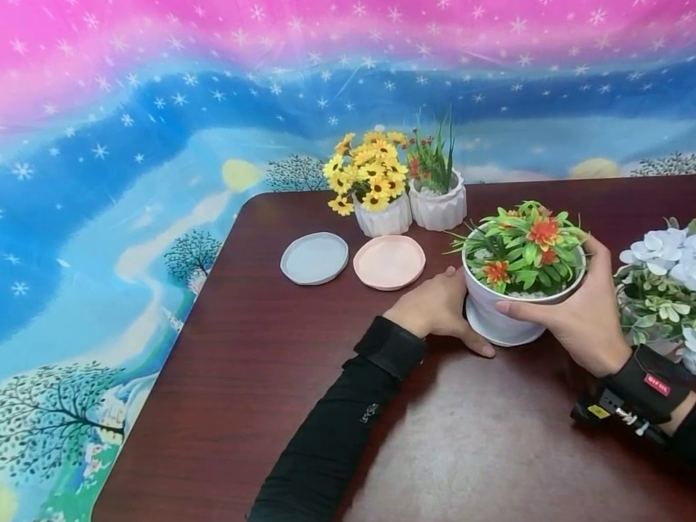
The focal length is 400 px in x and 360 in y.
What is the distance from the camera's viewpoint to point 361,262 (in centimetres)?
61.8

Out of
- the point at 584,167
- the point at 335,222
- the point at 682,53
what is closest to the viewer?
the point at 682,53

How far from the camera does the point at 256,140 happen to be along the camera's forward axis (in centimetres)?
68.0

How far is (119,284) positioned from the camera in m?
0.507

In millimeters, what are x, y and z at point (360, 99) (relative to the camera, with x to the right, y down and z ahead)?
(19, -268, 597)

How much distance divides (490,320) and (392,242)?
20.1 cm

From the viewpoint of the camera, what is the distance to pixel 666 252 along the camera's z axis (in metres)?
0.330

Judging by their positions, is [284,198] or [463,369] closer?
[463,369]

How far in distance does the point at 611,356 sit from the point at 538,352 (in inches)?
5.47

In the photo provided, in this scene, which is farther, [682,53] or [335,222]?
[335,222]

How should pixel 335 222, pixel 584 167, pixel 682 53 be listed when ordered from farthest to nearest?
pixel 335 222
pixel 584 167
pixel 682 53

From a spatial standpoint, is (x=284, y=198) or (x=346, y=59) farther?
(x=284, y=198)

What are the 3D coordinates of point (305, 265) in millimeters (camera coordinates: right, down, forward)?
(-64, 7, 634)

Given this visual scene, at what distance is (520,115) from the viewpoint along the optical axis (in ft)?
1.898

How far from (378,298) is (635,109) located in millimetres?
481

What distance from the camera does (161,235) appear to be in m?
0.623

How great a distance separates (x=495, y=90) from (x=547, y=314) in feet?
1.181

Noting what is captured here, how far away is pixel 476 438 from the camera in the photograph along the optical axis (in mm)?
435

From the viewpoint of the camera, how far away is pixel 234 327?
0.609 metres

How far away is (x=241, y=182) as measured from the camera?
74.7 centimetres

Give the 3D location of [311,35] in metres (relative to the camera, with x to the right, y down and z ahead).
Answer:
(-0.046, -0.326, 0.525)

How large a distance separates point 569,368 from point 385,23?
524 mm

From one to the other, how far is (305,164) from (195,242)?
233 mm
